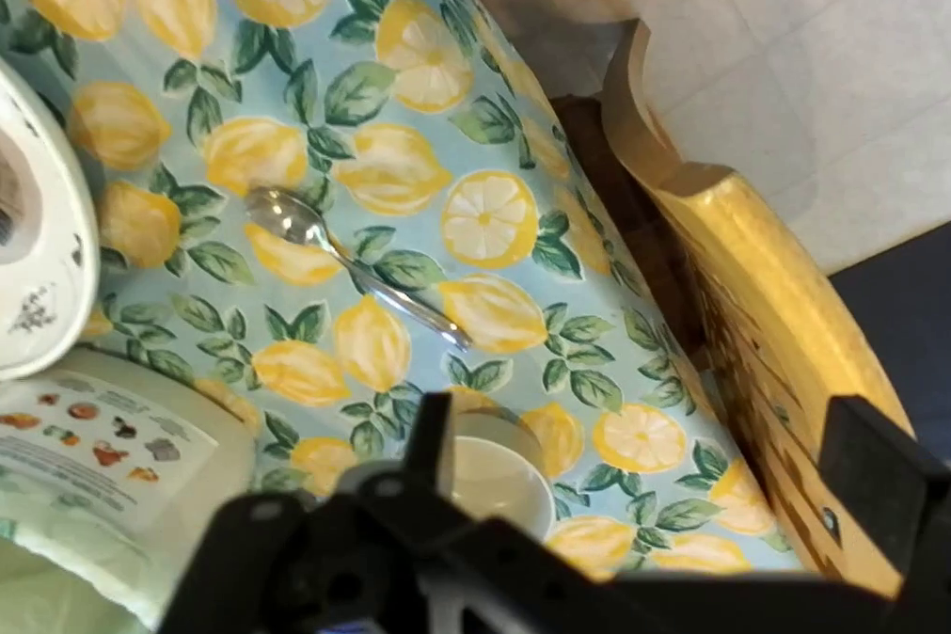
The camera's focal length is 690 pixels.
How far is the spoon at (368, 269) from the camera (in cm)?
54.3
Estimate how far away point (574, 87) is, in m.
1.198
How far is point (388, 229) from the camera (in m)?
0.539
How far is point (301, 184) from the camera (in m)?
0.534
